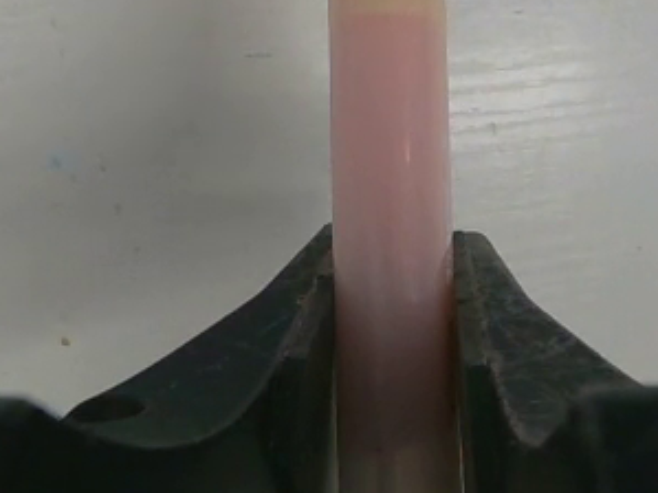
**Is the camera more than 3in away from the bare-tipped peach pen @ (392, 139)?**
yes

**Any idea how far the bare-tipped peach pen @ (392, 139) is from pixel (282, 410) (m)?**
approx. 0.045m

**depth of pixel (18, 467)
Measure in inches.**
approx. 1.4in

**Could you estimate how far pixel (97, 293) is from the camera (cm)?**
approx. 17.0cm

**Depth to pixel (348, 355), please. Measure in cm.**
approx. 9.2cm

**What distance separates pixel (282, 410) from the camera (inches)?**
approx. 3.0in

